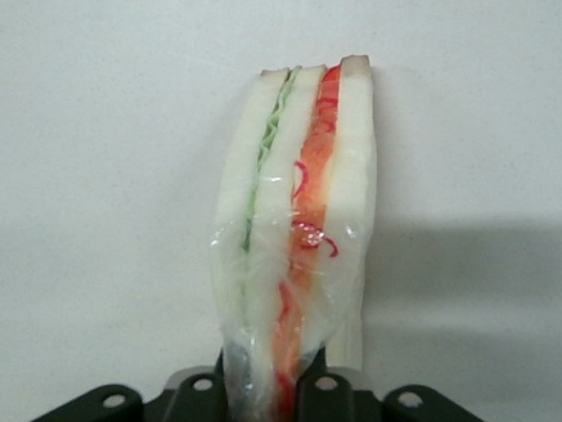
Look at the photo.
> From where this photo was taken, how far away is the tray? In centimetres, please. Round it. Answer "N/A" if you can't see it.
N/A
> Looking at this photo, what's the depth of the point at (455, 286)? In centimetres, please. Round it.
21 cm
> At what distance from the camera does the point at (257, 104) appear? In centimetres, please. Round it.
17 cm
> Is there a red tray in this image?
no
